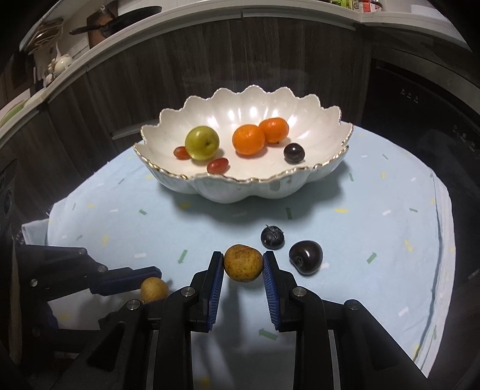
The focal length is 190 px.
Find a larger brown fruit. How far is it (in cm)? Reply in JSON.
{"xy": [243, 262], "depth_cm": 10.6}
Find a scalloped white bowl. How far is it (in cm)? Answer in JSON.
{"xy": [270, 192], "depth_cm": 15.4}
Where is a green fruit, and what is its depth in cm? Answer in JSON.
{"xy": [202, 142], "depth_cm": 22.1}
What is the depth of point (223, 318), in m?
0.125
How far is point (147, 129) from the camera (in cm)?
22.6
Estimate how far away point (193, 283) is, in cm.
8.6
